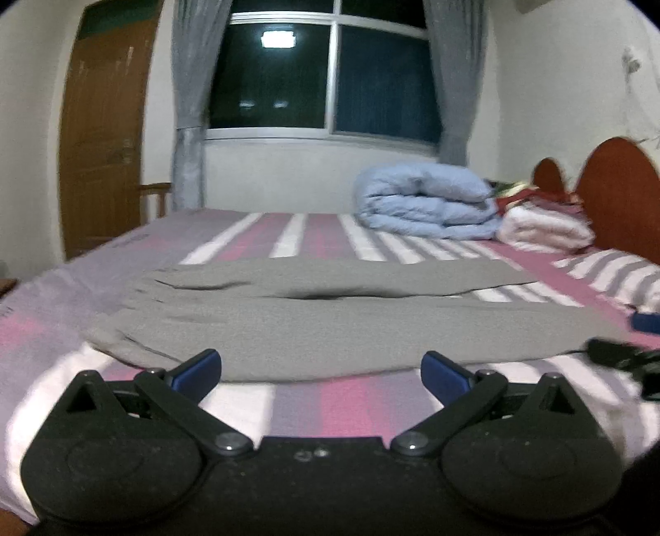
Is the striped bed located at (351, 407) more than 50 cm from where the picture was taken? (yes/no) No
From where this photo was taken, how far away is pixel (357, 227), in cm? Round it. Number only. 111
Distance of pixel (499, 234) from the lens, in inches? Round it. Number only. 42
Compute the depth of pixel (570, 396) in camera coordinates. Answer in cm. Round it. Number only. 7
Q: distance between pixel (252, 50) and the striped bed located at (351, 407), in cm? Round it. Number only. 218
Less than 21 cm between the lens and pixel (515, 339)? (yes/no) No
